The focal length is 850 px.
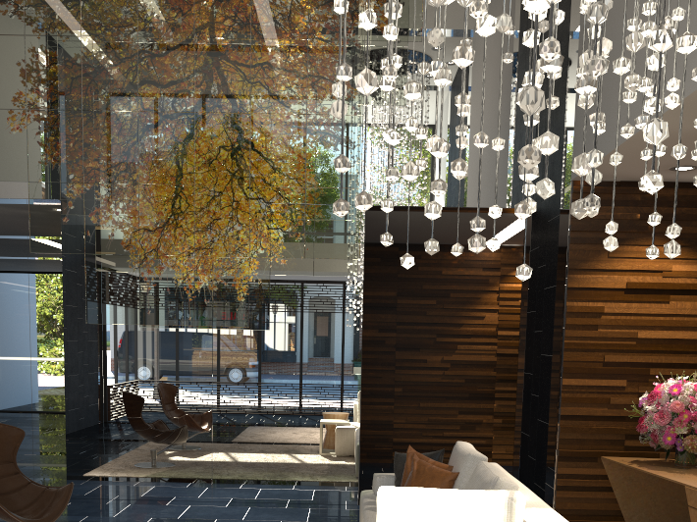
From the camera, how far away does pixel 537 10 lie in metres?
1.57

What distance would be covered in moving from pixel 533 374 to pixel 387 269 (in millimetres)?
3724

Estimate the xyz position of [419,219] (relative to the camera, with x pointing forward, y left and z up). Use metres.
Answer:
(8.88, -0.72, 0.40)

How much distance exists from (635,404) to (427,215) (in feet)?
15.9

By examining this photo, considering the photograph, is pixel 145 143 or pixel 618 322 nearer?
pixel 618 322

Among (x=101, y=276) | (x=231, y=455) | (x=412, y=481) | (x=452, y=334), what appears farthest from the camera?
(x=452, y=334)

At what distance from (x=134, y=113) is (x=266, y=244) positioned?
1473 millimetres

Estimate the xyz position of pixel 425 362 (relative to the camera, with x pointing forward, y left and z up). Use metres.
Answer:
(10.86, -0.99, -1.29)

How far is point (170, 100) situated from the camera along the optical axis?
7227mm

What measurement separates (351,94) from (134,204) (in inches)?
77.4

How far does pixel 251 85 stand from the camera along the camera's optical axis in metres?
7.23

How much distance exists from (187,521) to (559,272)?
145 inches

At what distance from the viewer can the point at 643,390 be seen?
21.5 ft

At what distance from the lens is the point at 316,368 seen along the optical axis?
7.94 metres

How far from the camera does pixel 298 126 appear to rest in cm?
721

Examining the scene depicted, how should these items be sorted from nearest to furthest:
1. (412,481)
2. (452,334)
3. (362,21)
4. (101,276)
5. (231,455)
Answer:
(362,21)
(412,481)
(101,276)
(231,455)
(452,334)

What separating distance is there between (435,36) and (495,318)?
915 centimetres

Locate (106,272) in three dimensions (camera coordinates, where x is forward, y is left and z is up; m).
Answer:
(7.10, 1.99, -0.10)

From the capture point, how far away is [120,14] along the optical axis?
7287 mm

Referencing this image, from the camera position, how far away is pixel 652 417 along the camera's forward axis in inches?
226

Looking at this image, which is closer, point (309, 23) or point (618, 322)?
point (618, 322)

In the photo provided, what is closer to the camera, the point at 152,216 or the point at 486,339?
the point at 152,216

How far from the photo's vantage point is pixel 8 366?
669 inches
